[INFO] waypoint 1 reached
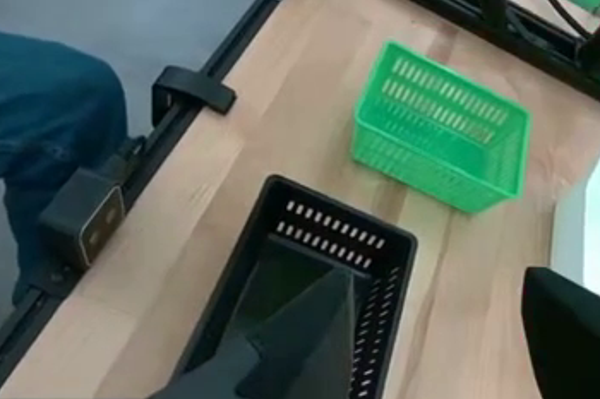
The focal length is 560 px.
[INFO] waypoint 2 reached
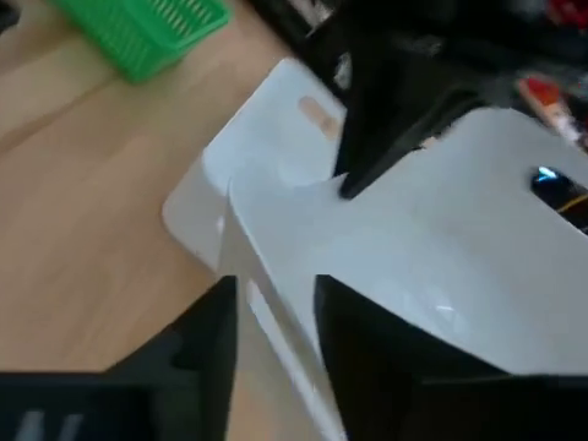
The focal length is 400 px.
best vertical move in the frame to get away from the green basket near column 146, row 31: down
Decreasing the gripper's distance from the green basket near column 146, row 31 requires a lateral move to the left.
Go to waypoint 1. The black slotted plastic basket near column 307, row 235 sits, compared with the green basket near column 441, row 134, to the left in the photo.
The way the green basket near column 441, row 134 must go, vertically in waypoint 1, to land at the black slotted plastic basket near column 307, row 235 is down.
